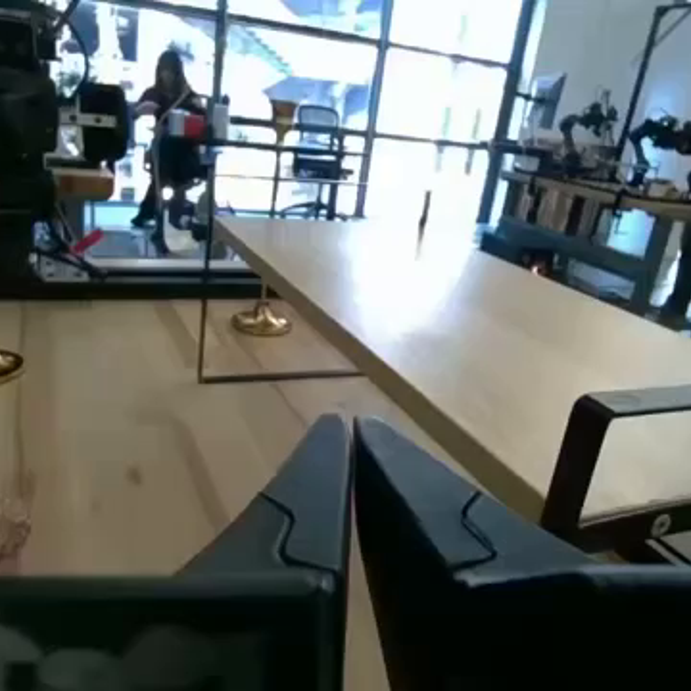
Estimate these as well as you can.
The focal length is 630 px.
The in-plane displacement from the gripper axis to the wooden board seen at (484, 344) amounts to 7.2 cm right and 4.7 cm down.
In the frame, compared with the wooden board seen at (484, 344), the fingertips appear lower.
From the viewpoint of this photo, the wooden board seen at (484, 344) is 28.6 cm away.
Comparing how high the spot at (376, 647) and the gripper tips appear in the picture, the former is lower.
